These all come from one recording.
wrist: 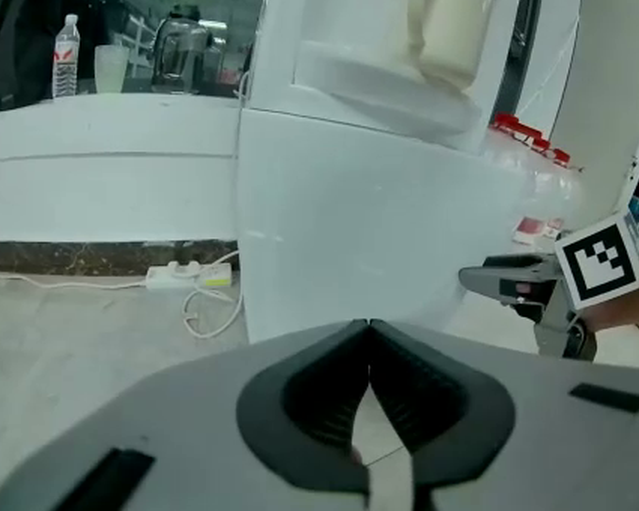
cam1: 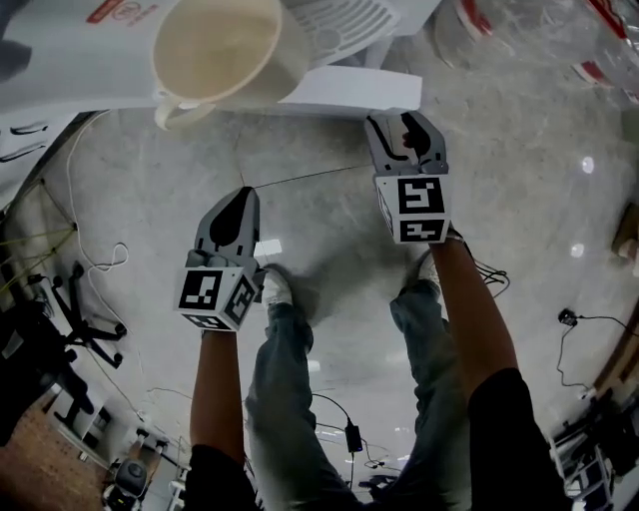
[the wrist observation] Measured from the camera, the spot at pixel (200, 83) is forty-five centimetres away.
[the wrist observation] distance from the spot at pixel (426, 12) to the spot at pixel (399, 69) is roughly five centimetres
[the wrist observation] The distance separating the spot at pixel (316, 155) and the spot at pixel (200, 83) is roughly fifty-two centimetres.
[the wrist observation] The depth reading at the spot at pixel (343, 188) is twenty centimetres.
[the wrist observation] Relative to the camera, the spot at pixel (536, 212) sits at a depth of fifty-three centimetres.
